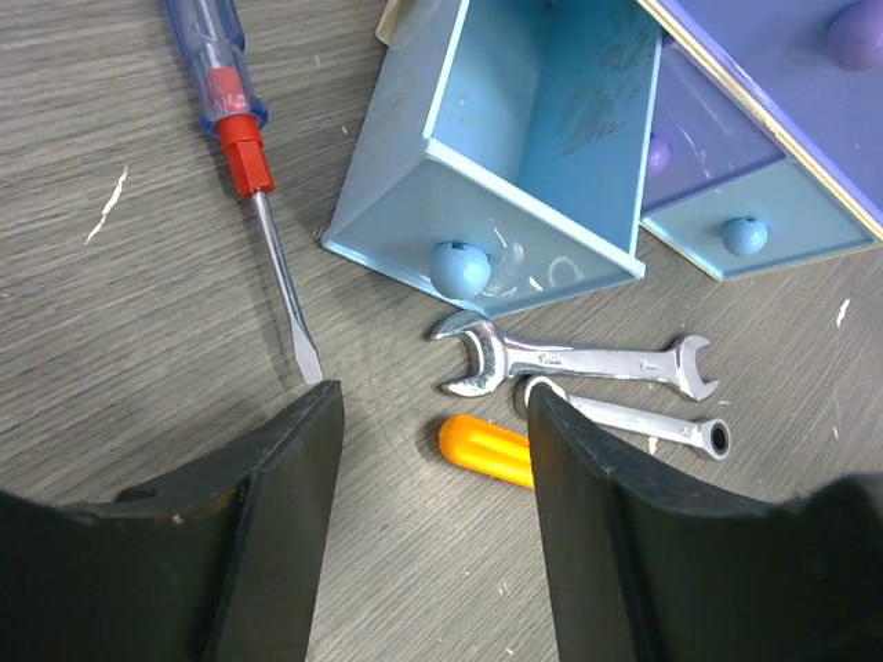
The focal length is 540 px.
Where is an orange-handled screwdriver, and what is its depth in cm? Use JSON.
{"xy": [483, 451], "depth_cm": 18.8}
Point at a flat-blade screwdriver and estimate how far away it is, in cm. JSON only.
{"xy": [228, 97], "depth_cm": 16.0}
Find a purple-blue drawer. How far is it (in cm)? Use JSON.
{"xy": [773, 111], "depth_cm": 19.4}
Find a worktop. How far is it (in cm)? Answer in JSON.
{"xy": [138, 317], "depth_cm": 15.4}
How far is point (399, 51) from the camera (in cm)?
18.7
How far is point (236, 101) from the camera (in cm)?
16.1
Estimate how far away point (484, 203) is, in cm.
13.8
